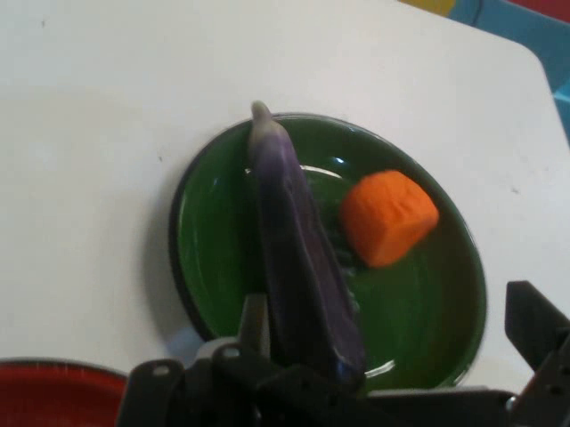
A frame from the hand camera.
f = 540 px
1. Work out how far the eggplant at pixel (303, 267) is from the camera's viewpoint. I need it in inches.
Roughly 12.6 in from the viewpoint.
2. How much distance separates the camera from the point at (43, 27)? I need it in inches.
I'd estimate 16.0 in.
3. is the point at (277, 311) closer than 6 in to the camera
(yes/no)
no
